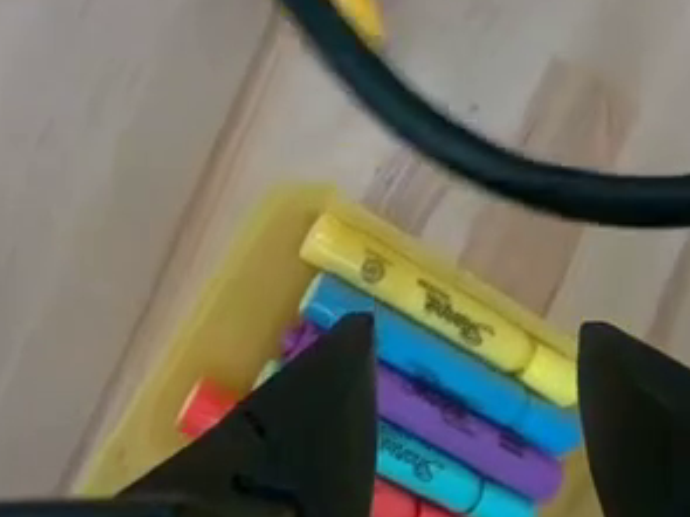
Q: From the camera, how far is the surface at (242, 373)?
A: 28.5 cm
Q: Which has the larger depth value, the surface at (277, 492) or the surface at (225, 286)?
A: the surface at (225, 286)
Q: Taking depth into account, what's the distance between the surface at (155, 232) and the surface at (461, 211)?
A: 11.3 cm
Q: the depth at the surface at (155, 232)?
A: 27.5 cm
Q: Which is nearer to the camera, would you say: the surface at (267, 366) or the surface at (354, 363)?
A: the surface at (354, 363)
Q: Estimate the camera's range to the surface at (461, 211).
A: 28.8 cm
